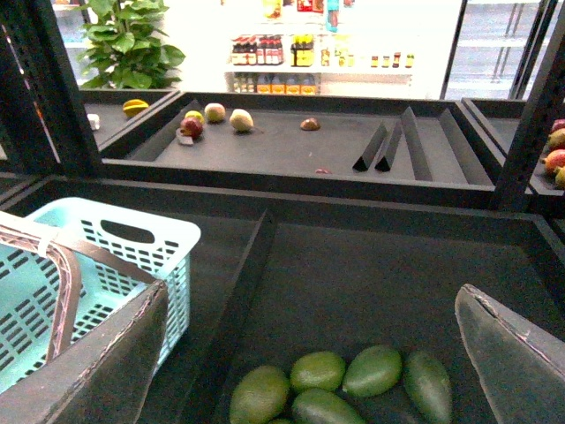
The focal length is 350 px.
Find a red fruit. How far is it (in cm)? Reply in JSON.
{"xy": [191, 125], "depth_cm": 126.8}
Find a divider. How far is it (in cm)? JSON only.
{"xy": [475, 174], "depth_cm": 97.6}
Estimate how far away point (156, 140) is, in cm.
121.8
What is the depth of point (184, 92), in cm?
155.9
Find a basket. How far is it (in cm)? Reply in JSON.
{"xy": [30, 278], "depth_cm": 53.7}
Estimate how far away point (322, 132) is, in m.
1.325
